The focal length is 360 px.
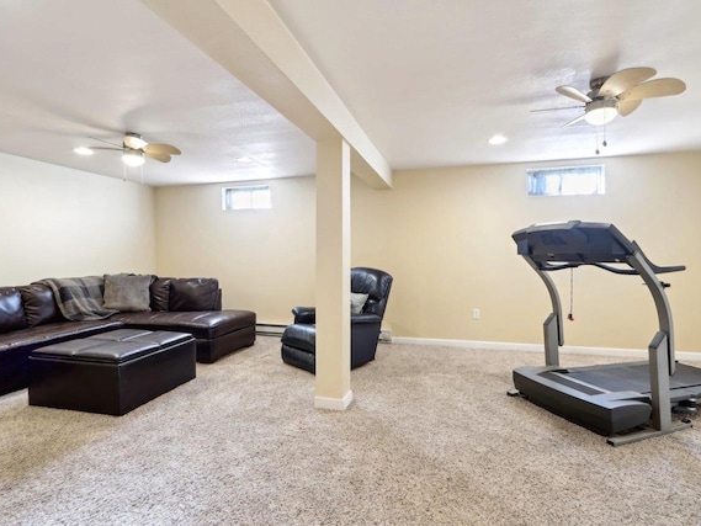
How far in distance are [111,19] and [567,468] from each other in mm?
3250

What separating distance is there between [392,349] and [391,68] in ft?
10.7

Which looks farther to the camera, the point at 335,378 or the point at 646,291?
the point at 646,291

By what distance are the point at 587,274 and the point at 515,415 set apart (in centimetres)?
250

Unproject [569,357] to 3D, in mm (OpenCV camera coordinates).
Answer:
(2526, 1093, 4207)

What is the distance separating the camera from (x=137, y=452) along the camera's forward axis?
215cm

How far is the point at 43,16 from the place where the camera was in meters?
1.67

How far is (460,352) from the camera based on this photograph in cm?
436

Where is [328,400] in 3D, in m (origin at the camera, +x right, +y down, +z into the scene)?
(-0.17, 1.05, 2.75)

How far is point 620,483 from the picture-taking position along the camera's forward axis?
1.88m

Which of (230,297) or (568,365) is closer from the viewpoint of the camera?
(568,365)

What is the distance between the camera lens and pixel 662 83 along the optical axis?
6.70 ft

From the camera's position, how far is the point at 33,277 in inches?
167

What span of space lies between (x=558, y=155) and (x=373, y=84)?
2.81m

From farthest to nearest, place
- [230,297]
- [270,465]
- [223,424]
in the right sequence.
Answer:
[230,297]
[223,424]
[270,465]

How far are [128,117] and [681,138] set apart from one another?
16.4 feet

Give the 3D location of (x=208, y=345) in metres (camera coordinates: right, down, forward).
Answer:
(-1.54, 0.89, 3.91)

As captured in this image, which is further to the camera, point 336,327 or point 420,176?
point 420,176

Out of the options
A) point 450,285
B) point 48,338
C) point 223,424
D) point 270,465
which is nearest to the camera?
point 270,465

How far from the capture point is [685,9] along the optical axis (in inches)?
65.5

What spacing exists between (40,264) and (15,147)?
137 cm

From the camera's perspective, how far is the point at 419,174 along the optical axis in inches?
188

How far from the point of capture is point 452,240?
4.69 metres
